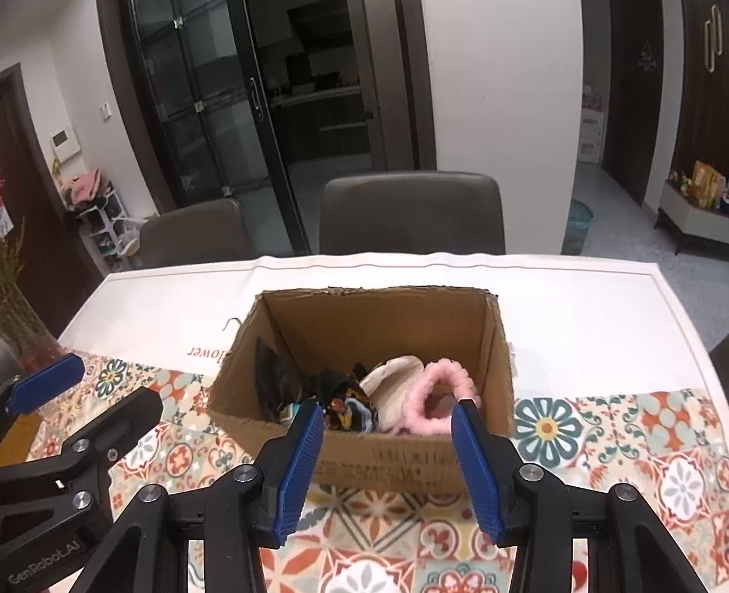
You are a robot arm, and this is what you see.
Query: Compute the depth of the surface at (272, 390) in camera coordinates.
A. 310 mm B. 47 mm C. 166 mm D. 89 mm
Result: A. 310 mm
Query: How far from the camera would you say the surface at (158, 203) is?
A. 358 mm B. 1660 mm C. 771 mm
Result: B. 1660 mm
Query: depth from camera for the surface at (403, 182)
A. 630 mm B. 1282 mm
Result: A. 630 mm
